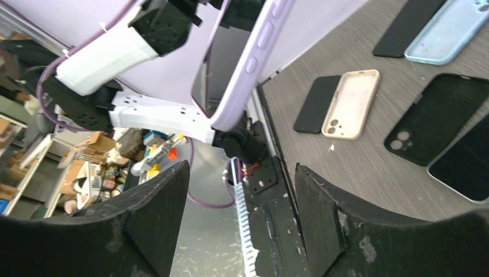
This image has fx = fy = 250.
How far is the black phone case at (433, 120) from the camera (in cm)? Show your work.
Real size ≈ 15.3 cm
Opposite edges: (403, 158), (468, 77)
Size in the image = √((468 − 403)² + (158 − 77)²) = 104 px
Depth = focal length × real size / size in the image = 250 × 15.3 / 104 = 36.8 cm
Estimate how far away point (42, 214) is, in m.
2.97
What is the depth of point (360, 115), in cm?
46.0
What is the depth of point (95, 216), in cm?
6.6
